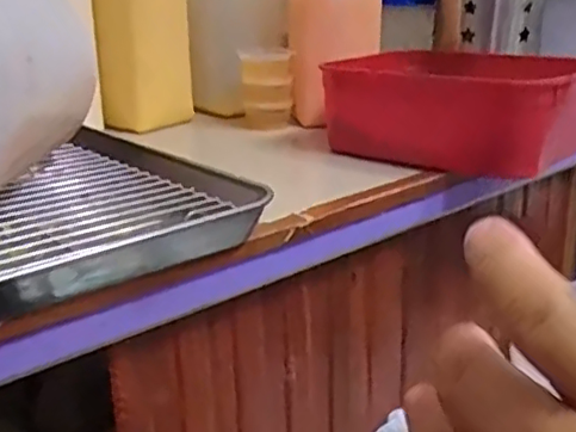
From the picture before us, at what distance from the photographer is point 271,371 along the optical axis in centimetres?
46.6

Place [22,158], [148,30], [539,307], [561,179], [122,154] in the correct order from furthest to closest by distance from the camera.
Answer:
[561,179] → [148,30] → [122,154] → [22,158] → [539,307]

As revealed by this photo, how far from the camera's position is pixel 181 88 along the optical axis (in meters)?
0.679

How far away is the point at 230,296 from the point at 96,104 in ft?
0.973

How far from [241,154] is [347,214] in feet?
0.649

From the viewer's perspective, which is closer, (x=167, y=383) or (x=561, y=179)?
(x=167, y=383)

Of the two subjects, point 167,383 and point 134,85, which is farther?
point 134,85

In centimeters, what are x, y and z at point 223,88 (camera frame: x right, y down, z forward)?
(-6.5, -12.9, 71.6)

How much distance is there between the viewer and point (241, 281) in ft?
1.349

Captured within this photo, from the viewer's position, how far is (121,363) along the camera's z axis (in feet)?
1.241

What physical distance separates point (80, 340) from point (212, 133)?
14.04 inches

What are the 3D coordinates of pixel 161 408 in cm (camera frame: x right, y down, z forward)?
(-7.4, 11.2, 41.0)

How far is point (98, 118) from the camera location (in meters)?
0.633

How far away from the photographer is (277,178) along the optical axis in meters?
0.603

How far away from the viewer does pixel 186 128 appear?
0.683m

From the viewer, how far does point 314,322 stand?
1.577ft

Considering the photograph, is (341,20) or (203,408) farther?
(341,20)

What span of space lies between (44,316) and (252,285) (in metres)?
0.136

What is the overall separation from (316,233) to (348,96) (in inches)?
6.07

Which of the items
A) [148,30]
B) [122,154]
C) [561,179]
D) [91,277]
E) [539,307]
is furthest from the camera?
[561,179]

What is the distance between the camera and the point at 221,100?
2.342ft

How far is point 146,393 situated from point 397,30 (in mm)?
465

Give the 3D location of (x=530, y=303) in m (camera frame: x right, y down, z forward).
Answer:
(0.050, 0.018, 0.146)
